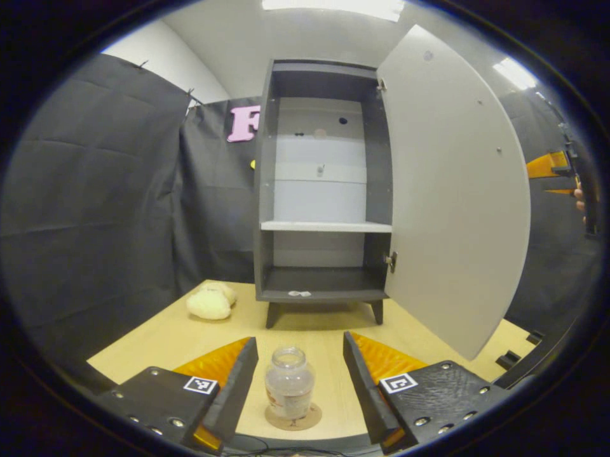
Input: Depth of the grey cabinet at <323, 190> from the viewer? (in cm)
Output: Measured from the camera, the grey cabinet at <323, 190> is 80.4 centimeters away.
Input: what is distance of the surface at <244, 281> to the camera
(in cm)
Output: The surface at <244, 281> lies at roughly 112.4 centimeters from the camera.
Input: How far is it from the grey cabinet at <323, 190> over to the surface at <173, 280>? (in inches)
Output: Measured in 3D, the distance from the grey cabinet at <323, 190> to the surface at <173, 280> is 41.6 inches.
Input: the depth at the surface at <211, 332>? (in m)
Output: The surface at <211, 332> has a depth from the camera of 0.500 meters.
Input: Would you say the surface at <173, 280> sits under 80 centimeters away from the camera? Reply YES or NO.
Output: NO.
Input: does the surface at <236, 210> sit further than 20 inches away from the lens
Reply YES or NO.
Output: YES.
